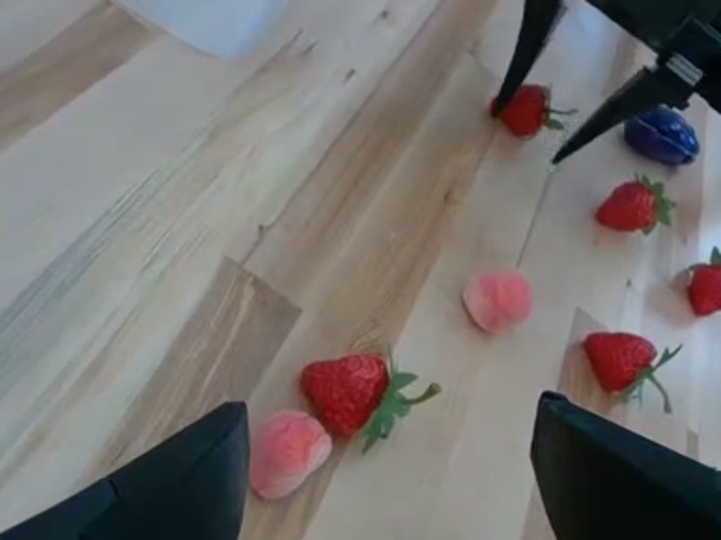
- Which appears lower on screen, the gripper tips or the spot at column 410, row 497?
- The spot at column 410, row 497 is lower in the picture.
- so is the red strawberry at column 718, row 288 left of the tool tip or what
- Nope
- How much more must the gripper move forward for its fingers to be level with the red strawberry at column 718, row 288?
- The gripper's remaining advance to be level with the red strawberry at column 718, row 288 is 27.5 cm.
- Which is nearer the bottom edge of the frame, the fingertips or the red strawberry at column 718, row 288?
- The fingertips are nearer the bottom of the frame than the red strawberry at column 718, row 288.
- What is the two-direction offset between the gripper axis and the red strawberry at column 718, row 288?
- In the end effector's frame, pointing the fingers straight at the red strawberry at column 718, row 288 calls for a shift of 23.8 cm to the right and 5.7 cm down.
